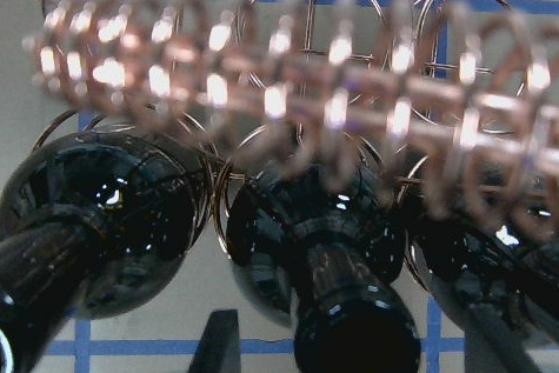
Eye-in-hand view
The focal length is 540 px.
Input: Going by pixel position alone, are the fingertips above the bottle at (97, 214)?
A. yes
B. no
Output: B
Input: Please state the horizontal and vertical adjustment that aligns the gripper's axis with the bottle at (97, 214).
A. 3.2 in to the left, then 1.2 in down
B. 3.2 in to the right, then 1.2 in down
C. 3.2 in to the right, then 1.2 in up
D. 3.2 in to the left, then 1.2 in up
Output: D
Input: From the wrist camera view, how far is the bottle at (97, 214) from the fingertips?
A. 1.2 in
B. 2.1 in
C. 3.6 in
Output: C
